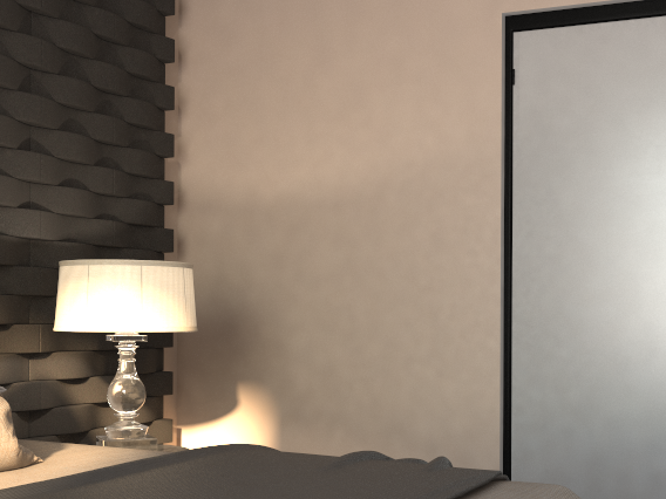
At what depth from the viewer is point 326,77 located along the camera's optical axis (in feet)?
14.1

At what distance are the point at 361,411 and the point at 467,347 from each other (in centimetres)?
52

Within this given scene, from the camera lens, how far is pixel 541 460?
383 cm

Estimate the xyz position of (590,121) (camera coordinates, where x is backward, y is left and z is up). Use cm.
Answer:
(-384, -96, 48)

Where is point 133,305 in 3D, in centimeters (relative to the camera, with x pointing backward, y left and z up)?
(-327, 62, -18)

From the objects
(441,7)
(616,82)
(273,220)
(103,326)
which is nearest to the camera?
(103,326)

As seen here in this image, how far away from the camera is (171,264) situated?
3.36 meters

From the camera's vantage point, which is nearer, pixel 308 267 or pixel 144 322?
pixel 144 322

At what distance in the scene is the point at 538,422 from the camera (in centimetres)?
385

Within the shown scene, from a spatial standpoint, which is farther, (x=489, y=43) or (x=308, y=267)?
(x=308, y=267)

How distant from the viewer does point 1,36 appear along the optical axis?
11.8ft

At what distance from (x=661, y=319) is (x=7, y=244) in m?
2.30

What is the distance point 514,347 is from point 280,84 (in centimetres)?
148

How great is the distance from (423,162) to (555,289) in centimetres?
72

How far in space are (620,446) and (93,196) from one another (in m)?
2.18

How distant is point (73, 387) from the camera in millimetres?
3850

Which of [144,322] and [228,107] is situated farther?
[228,107]

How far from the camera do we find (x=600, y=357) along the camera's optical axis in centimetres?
376

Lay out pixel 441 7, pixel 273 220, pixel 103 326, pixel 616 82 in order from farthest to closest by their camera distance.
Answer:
pixel 273 220 → pixel 441 7 → pixel 616 82 → pixel 103 326

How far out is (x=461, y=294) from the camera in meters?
3.97

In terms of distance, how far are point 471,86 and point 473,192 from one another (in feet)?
1.35

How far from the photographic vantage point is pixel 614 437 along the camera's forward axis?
3.71 m

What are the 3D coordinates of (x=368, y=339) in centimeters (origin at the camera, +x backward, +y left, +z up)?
(-413, -14, -36)
